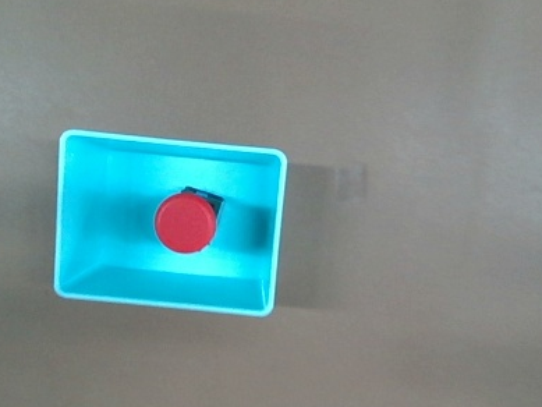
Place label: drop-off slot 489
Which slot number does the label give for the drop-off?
The label gives slot 489 for the drop-off.
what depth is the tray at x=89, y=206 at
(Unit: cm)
38.4
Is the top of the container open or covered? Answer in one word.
Open
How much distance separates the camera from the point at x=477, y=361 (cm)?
41.9
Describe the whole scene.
A bright blue rectangular bin sits on a plain brownish-grey surface, left of the middle of the view. Inside it is a single object with a round red top and a dark part showing behind it. The rest of the surface is mostly bare, with a faint patch to the right of the bin.
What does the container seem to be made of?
It seems to be made of smooth plastic.
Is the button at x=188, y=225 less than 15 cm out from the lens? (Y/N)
N.
